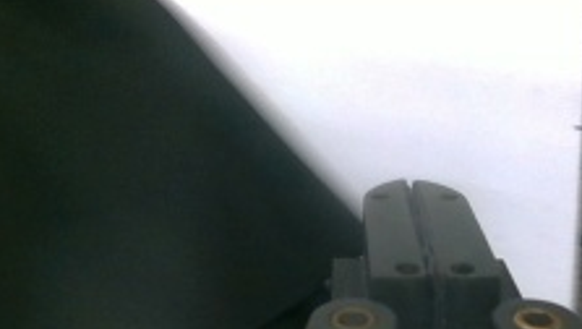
(1) What's the z-distance of the surface at (277, 233) from the camera?
Solution: That's 13.2 centimeters.
(2) camera to the surface at (144, 87) distance pls
Solution: About 16.6 centimeters.
(3) Report the depth value at the surface at (361, 191).
Solution: 12.4 centimeters or so.
(4) the camera and the surface at (327, 137) more than 20 centimeters apart? True or false?
Solution: False
